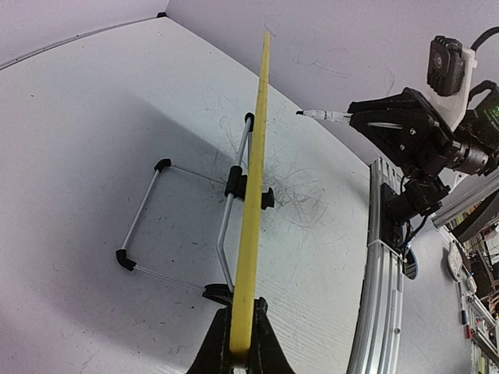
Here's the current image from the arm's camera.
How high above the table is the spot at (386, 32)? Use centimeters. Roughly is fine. 29
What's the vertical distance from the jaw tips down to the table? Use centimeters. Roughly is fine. 19
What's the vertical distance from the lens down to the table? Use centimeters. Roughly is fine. 28
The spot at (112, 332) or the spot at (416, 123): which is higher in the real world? spot at (416, 123)
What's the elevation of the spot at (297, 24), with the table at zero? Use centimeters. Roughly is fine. 16
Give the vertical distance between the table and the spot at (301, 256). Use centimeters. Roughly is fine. 0
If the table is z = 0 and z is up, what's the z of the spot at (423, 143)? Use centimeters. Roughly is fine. 23
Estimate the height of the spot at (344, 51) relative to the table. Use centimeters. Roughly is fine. 18
